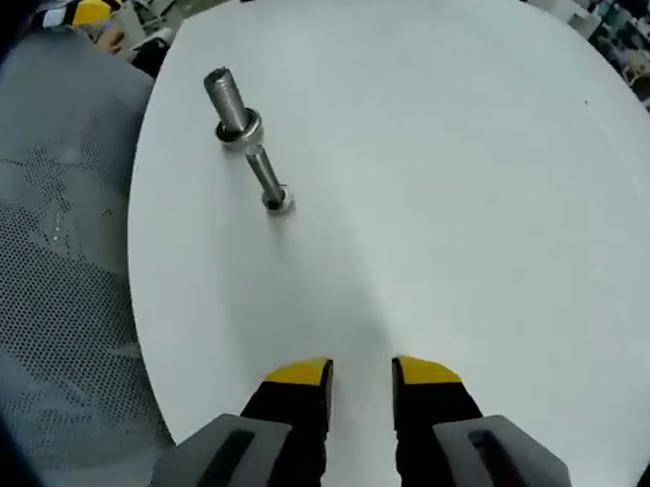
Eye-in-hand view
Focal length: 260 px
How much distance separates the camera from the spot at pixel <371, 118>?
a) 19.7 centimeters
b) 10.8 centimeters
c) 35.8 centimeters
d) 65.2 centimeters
a
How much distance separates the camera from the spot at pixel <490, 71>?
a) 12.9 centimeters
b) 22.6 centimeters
b
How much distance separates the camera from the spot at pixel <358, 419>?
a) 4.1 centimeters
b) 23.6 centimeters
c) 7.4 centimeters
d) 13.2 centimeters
d
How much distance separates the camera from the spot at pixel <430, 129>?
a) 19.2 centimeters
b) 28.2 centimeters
a
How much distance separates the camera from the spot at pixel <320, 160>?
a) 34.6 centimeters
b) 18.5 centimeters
b
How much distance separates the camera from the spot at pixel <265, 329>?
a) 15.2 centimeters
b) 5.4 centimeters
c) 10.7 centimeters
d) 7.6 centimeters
a
